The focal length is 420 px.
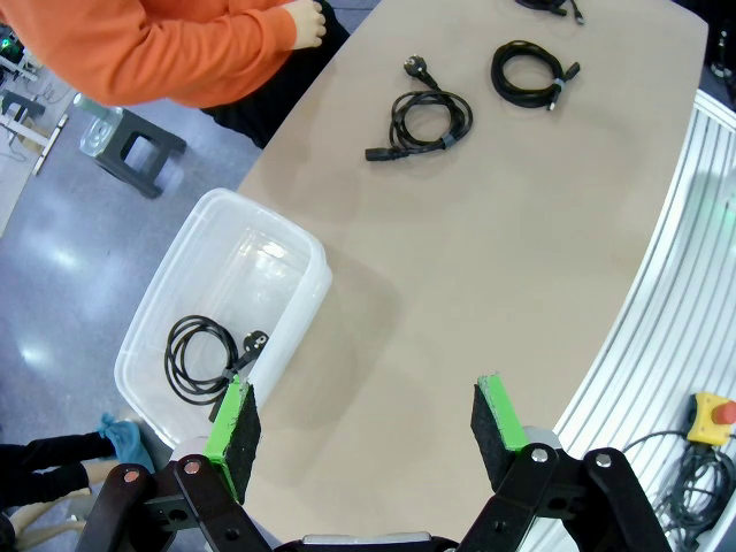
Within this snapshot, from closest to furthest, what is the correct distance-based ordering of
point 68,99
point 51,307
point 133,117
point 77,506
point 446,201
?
point 446,201
point 133,117
point 77,506
point 51,307
point 68,99

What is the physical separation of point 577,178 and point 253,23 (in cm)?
54.6

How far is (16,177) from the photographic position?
7.593 ft

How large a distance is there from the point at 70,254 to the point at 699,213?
8.904 ft

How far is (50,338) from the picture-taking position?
1919mm

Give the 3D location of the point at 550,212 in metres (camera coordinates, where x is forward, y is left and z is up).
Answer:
(0.531, -0.252, 0.098)

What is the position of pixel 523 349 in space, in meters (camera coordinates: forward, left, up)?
(0.507, -0.202, -0.085)

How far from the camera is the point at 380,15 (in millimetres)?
672

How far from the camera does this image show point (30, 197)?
224.9 cm

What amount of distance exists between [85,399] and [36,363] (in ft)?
1.881

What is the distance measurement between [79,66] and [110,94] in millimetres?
69

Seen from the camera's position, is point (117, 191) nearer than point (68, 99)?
Yes

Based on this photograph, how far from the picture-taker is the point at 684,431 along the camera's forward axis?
0.533 metres

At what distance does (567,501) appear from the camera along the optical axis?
0.089 m

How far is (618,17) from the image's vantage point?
556 millimetres

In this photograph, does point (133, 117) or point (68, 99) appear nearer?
point (133, 117)

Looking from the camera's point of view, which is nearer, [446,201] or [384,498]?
[384,498]

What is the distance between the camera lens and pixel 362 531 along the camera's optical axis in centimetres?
50.9

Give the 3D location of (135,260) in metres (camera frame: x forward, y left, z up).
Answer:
(1.834, 1.137, 0.112)

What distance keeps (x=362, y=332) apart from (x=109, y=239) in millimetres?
1930

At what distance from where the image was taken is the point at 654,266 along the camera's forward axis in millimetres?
595

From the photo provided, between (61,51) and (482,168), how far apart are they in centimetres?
62.4

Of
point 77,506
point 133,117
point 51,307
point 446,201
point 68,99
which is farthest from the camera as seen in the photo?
point 68,99
